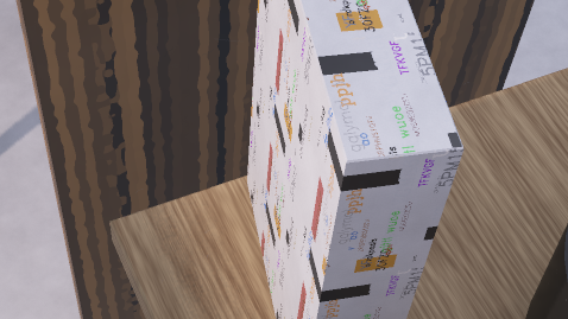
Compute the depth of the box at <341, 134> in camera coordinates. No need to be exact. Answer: 44 cm
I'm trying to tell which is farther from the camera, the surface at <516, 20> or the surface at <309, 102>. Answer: the surface at <516, 20>
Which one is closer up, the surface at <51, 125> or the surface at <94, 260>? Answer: the surface at <51, 125>
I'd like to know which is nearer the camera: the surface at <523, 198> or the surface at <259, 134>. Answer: the surface at <259, 134>
